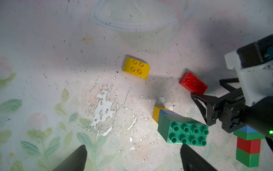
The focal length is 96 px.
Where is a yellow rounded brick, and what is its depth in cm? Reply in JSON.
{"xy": [137, 68], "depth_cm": 22.3}
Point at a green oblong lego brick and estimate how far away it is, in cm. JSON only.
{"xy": [185, 130], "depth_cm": 14.1}
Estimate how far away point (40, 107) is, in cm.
22.3
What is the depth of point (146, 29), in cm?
23.8
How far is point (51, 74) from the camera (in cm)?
22.0
